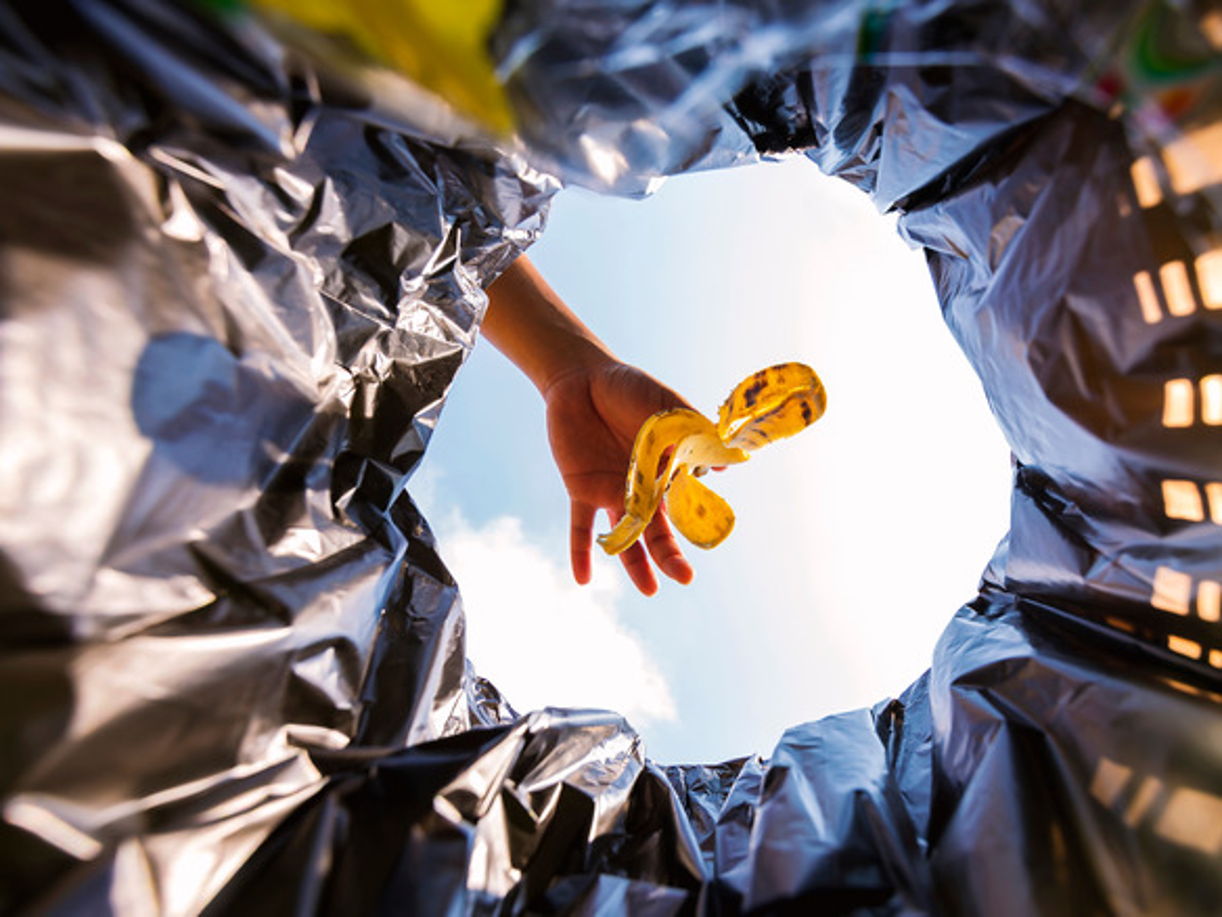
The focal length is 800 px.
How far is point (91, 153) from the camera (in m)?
0.289
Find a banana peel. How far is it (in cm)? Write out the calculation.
Pixel: (710, 449)
Edges: (599, 545), (810, 369)
Size in pixels = sqrt((810 - 599)^2 + (545 - 369)^2) = 275 px
Real size: about 17.0 cm
Depth = focal length * real size / size in pixels = 800 * 17.0 / 275 = 49.5 cm
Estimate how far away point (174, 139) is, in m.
0.310
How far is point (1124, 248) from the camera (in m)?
0.342
